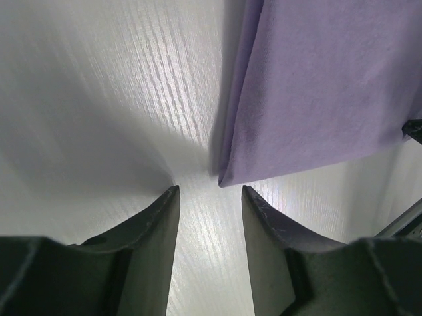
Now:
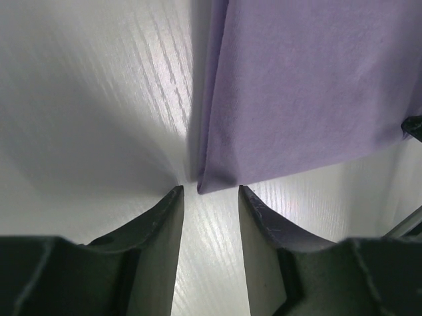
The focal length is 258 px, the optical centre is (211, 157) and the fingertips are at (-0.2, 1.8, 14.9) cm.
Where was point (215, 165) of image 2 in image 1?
[238, 160]
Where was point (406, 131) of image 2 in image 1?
[406, 133]
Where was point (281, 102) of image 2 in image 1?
[301, 102]
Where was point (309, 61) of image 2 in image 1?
[326, 65]
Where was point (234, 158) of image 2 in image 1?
[257, 153]
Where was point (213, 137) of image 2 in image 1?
[239, 133]
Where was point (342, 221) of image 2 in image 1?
[343, 217]
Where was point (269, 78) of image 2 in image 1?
[293, 79]
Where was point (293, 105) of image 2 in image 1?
[310, 105]
